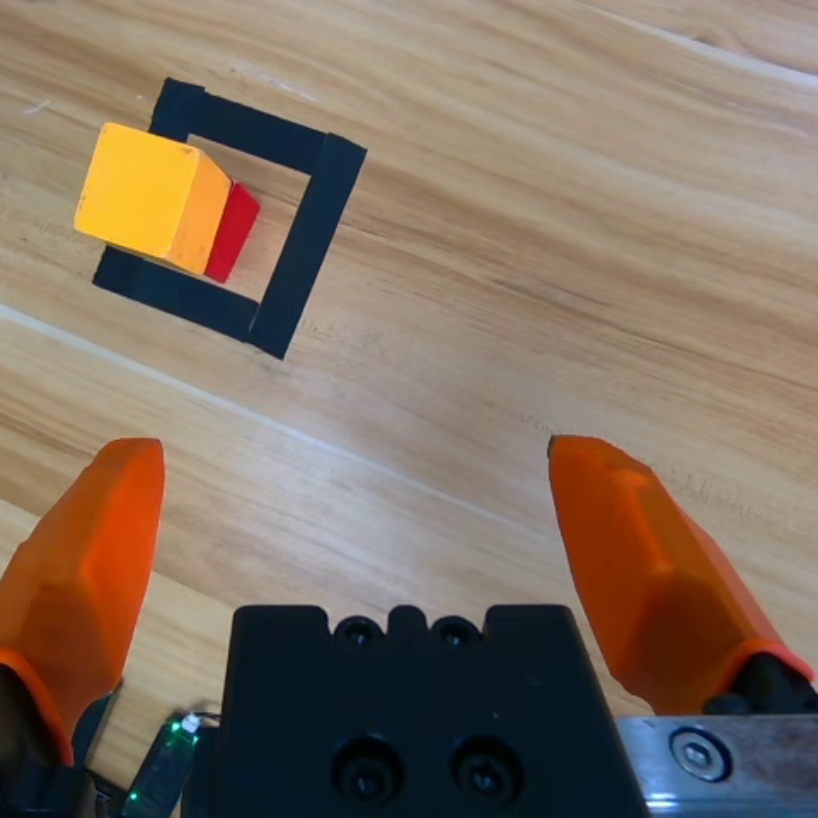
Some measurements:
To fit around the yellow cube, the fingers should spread 4.9 centimeters.
